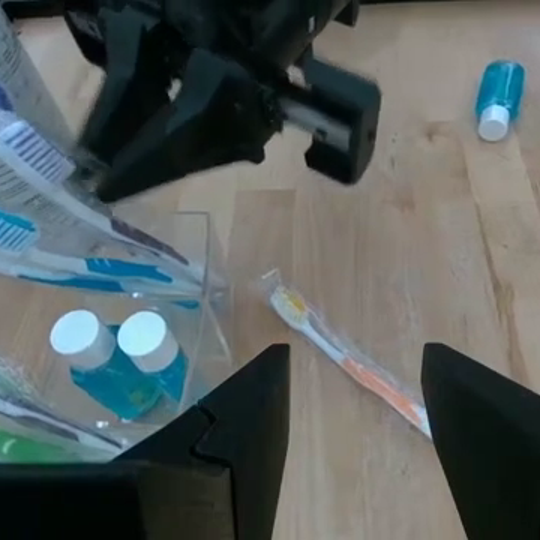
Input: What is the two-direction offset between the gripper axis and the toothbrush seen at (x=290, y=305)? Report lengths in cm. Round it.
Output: You'd move 2 cm left and 7 cm down.
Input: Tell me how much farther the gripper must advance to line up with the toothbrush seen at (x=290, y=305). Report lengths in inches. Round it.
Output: 8 in more.
